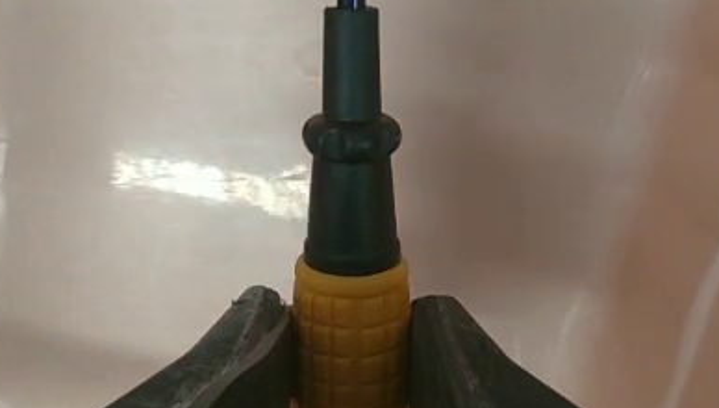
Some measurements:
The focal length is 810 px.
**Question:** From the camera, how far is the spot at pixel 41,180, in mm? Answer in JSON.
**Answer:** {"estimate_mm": 205}

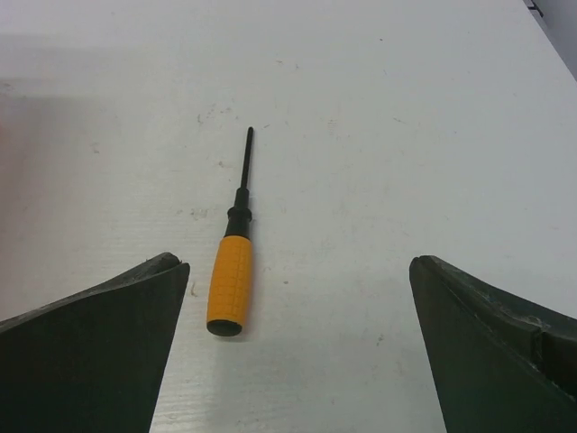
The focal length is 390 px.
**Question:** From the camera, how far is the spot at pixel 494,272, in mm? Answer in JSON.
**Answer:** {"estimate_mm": 239}

